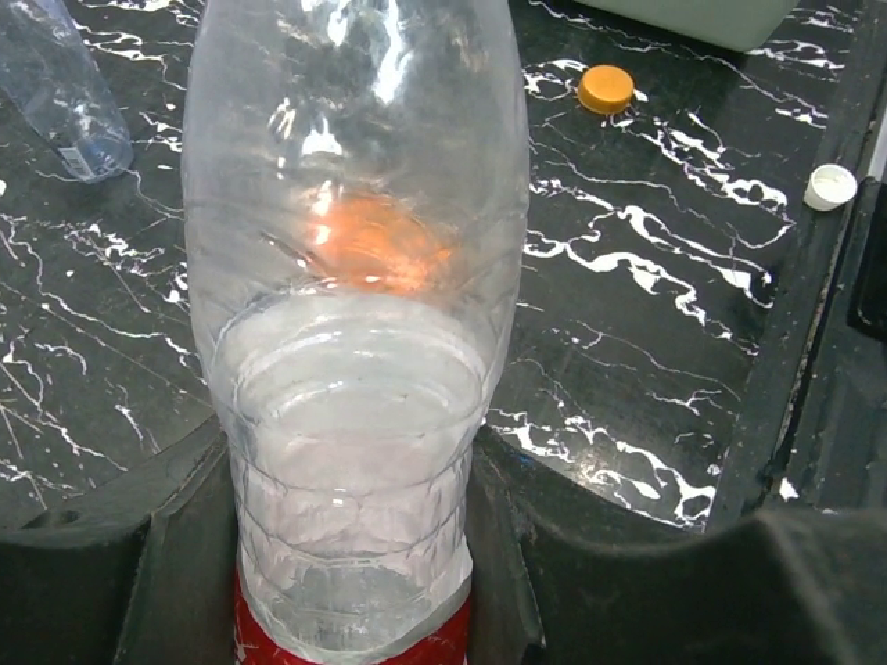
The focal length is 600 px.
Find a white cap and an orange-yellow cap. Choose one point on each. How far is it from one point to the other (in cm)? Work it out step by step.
White cap: pixel (833, 186), depth ≈ 42.5 cm
Orange-yellow cap: pixel (604, 86), depth ≈ 45.2 cm
Difference in the image plane ≈ 17.5 cm
Depth difference = 45.2 - 42.5 = 2.7 cm
Total distance = √(difference in the image plane² + depth difference²) = √(17.5² + 2.7²) = 17.7 cm
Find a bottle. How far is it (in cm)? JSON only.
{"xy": [21, 31], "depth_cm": 31.6}
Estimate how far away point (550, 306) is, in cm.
38.5
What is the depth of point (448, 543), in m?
0.09
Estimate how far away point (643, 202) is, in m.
0.42
